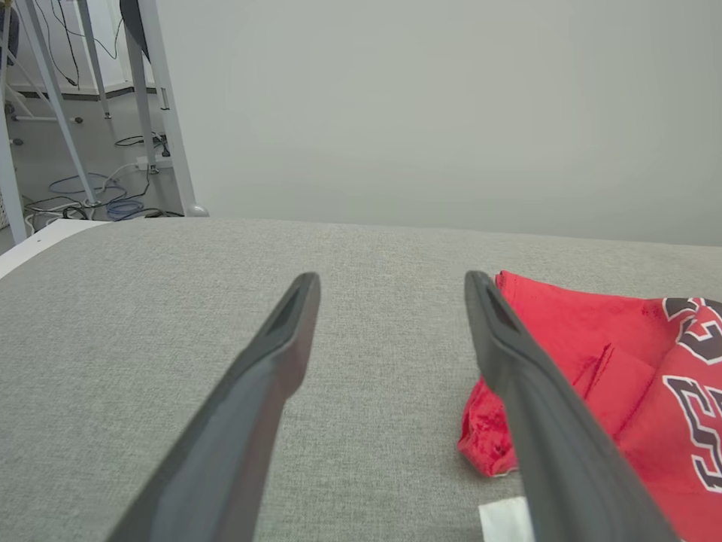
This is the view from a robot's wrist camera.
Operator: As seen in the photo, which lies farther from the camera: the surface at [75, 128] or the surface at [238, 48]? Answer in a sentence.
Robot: In this photo, of the surface at [75, 128] and the surface at [238, 48], the more distant one is the surface at [75, 128].
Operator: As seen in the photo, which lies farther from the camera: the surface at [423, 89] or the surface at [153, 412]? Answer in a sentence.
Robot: In this photo, of the surface at [423, 89] and the surface at [153, 412], the more distant one is the surface at [423, 89].
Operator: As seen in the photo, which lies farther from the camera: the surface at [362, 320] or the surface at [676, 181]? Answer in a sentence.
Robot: In this photo, of the surface at [362, 320] and the surface at [676, 181], the more distant one is the surface at [676, 181].
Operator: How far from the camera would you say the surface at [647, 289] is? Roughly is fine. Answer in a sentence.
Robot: In this image, the depth of the surface at [647, 289] is roughly 13 in.
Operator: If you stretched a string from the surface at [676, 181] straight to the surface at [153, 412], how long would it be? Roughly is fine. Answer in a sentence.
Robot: The distance separating the surface at [676, 181] and the surface at [153, 412] is roughly 31 in.
